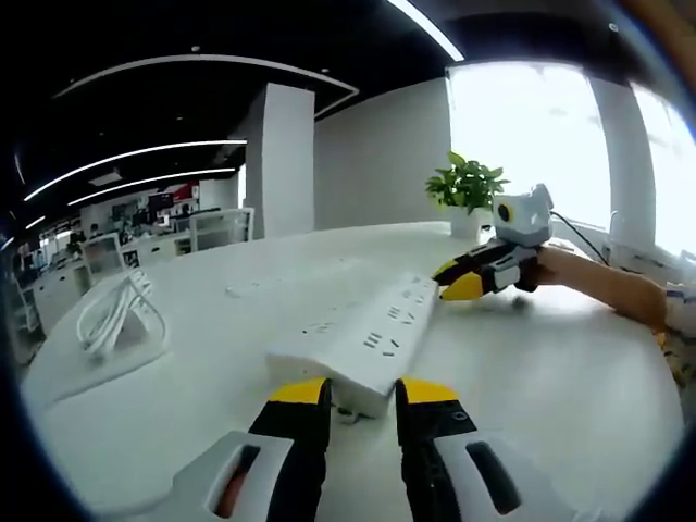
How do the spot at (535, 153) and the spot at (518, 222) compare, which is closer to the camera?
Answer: the spot at (518, 222)
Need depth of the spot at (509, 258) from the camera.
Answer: 0.24 m
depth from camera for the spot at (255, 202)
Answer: 2.55 m
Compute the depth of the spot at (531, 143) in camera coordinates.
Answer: 1.36 m
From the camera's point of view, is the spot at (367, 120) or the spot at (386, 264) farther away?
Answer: the spot at (367, 120)
